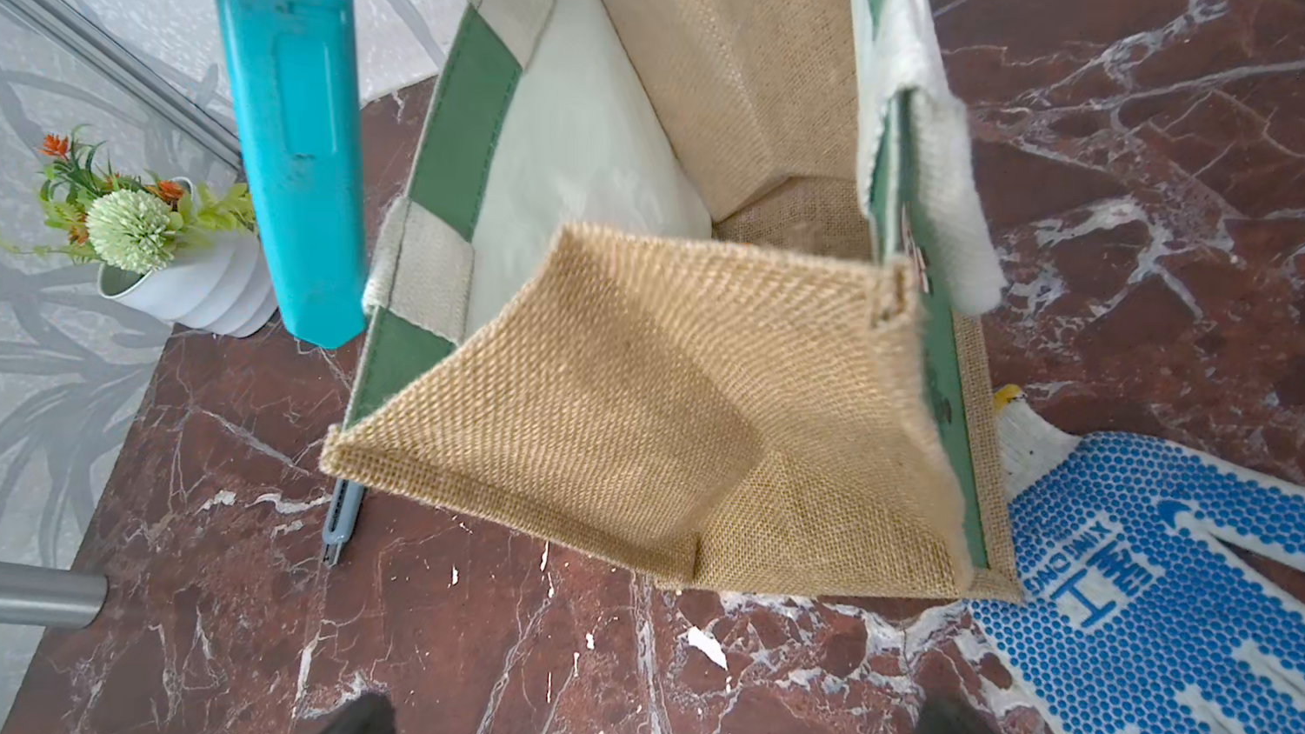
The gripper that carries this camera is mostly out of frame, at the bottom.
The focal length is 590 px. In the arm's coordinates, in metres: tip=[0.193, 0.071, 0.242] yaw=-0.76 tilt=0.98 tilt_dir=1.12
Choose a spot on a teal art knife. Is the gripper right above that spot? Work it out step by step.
Teal art knife: pixel (297, 131)
Going straight down, the gripper lands at: (850, 702)
Error right in the image ≈ -0.084 m
Error up in the image ≈ 0.123 m
Image right, in the arm's axes = (cos(yaw), sin(yaw)) = (cos(-0.76), sin(-0.76)) = (0.725, -0.689)
Image up, in the arm's axes = (-sin(yaw), cos(yaw)) = (0.689, 0.725)
Move = error right × image right + error up × image up = -0.084 × (0.725, -0.689) + 0.123 × (0.689, 0.725) = (0.024, 0.147) m
Target = tip + move = (0.193, 0.071) + (0.024, 0.147) = (0.217, 0.218) m
Distance to move = √(0.024² + 0.147²) = 0.149 m
Lined up (within 0.02 m)? 0.149 ≥ 0.02, so no
